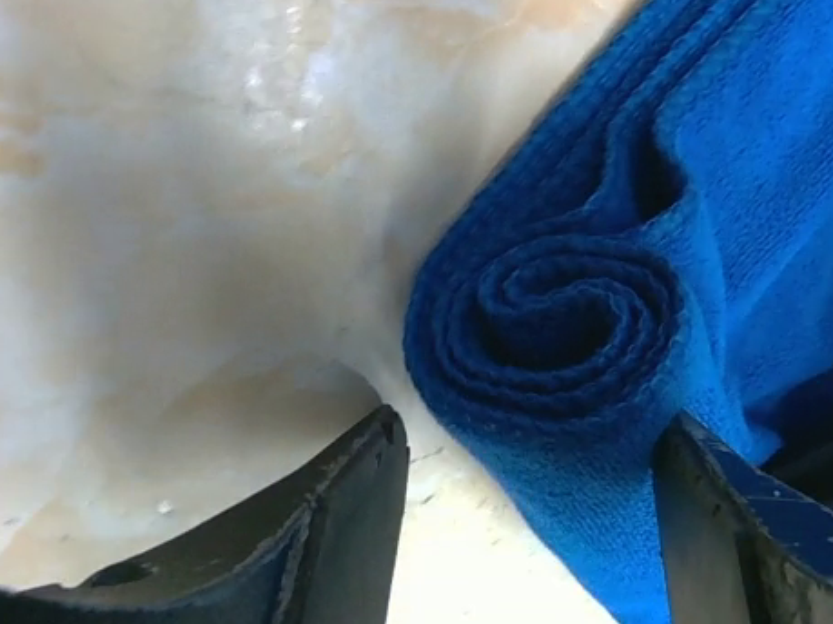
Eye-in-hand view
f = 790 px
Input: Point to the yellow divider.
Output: Not visible.
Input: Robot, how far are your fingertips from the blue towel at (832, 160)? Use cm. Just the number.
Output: 9.6
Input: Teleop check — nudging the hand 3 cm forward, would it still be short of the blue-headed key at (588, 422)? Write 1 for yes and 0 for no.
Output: No blue-headed key in view.
